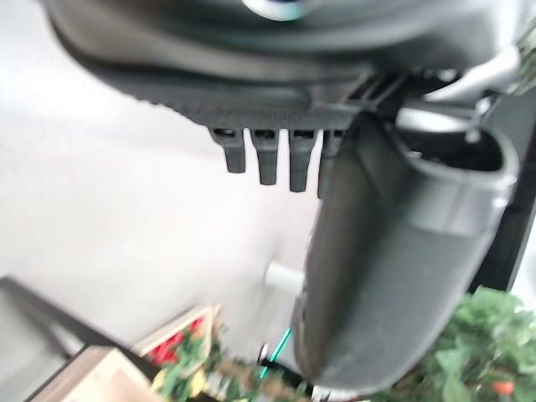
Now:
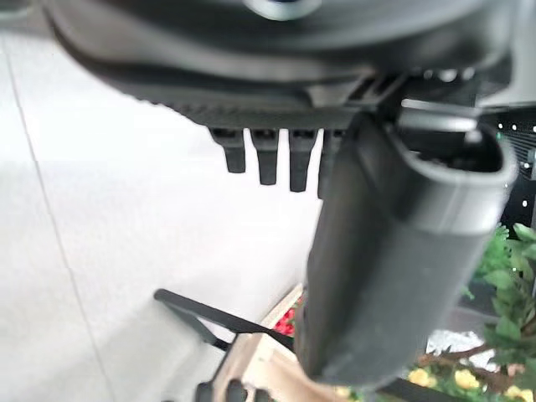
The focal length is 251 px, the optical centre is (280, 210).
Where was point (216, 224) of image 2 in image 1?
[116, 219]
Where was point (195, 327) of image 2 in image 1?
[45, 332]
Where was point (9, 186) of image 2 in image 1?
out of view
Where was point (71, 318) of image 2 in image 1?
out of view
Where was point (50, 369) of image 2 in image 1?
out of view
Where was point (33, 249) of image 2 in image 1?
out of view
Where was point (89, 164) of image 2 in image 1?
out of view
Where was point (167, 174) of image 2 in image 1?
[70, 145]
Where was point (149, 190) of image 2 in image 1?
[39, 155]
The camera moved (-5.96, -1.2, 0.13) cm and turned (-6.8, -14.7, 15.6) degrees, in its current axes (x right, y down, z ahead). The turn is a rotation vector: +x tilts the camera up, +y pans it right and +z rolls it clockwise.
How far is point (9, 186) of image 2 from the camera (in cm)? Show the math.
Same point in image 1: out of view, so can't triangulate
Depth by eye ≈ 44.8 cm
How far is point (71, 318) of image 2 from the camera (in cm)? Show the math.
Same point in image 1: out of view, so can't triangulate
Depth by eye ≈ 54.3 cm
